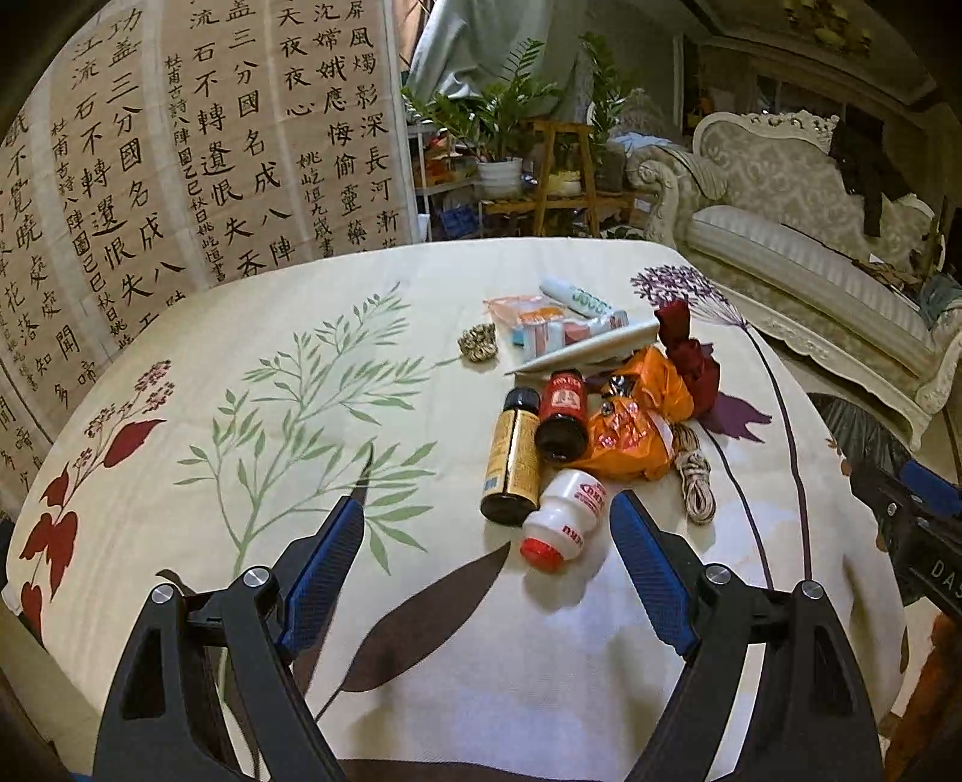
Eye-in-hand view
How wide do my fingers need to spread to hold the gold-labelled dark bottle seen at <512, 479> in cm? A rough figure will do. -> 2 cm.
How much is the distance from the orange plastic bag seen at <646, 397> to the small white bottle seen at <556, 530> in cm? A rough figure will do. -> 7 cm.
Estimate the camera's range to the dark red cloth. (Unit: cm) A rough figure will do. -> 18 cm.
